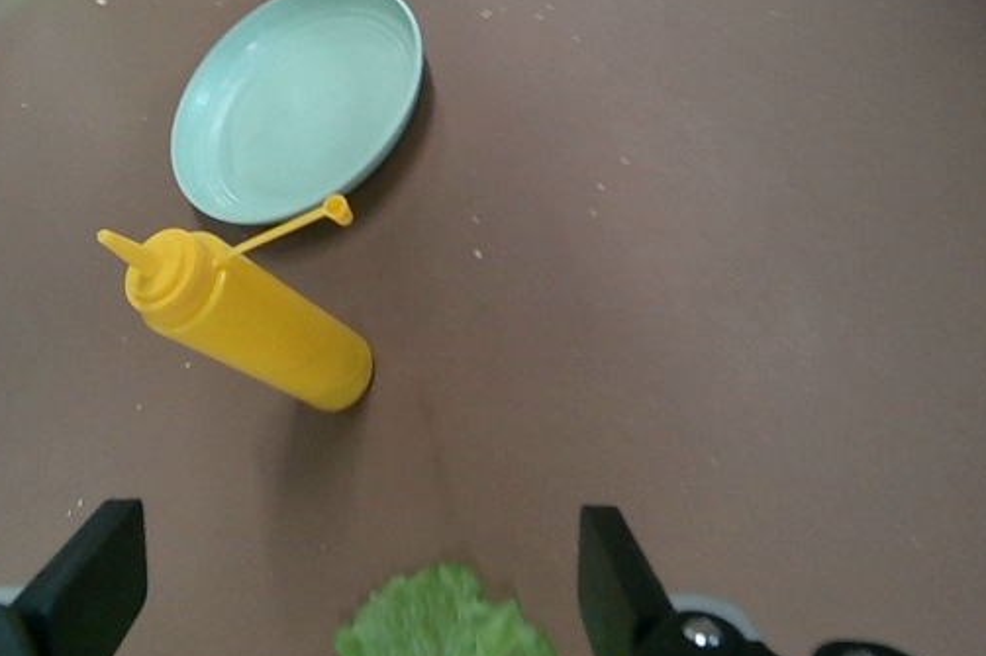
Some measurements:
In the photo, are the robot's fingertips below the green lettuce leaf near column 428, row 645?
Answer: No.
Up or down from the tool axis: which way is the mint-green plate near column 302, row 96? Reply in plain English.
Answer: To aim directly at the mint-green plate near column 302, row 96, the end effector must shift, in its own frame, up.
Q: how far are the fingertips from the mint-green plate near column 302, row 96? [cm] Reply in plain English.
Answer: It's 41.9 cm.
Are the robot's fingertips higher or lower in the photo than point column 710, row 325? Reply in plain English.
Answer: In the photo, the robot's fingertips appear lower than point column 710, row 325.
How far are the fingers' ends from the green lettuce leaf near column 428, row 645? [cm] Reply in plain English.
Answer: That's about 21.4 cm.
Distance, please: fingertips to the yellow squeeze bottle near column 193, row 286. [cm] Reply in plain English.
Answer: The fingertips are 16.1 cm from the yellow squeeze bottle near column 193, row 286.
